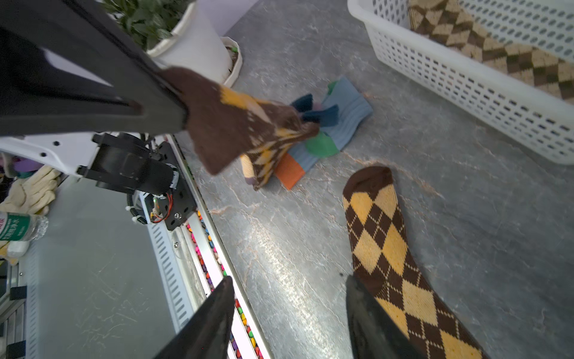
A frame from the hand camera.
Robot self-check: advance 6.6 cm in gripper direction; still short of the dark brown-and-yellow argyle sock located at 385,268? Yes.
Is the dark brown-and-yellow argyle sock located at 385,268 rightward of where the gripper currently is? Yes.
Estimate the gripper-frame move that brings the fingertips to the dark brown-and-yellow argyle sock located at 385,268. Right by 12.1 cm; down by 12.3 cm; forward by 11.5 cm.
